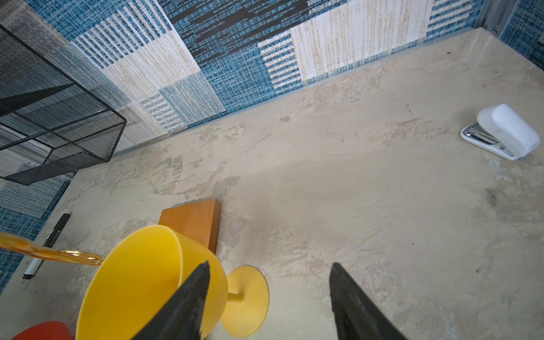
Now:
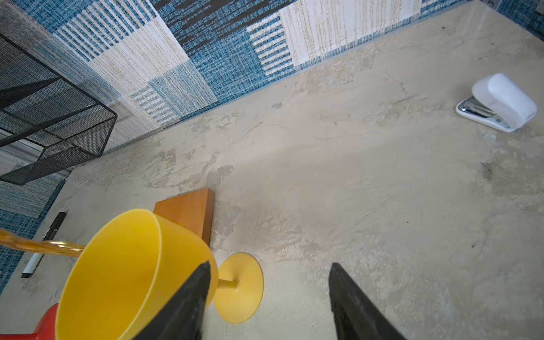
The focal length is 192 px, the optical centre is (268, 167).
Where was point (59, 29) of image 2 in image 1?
[77, 37]
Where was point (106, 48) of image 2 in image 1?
[121, 57]
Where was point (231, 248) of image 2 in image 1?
[237, 259]
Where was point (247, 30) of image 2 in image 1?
[258, 45]
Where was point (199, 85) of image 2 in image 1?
[208, 95]
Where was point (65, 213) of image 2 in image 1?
[69, 215]
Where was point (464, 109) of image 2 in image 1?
[469, 134]
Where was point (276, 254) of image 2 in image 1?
[282, 268]
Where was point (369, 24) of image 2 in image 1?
[376, 44]
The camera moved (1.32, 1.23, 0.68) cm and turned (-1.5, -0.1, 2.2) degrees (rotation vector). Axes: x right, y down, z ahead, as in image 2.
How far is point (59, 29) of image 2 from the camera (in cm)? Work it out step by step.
Same point in image 1: (77, 37)
Lens distortion: small, but non-square pixels can throw off triangulation
Depth by eye ≈ 37.2 cm
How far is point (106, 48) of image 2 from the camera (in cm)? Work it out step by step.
Same point in image 1: (121, 57)
Lens distortion: small, but non-square pixels can throw off triangulation
Depth by eye ≈ 40.3 cm
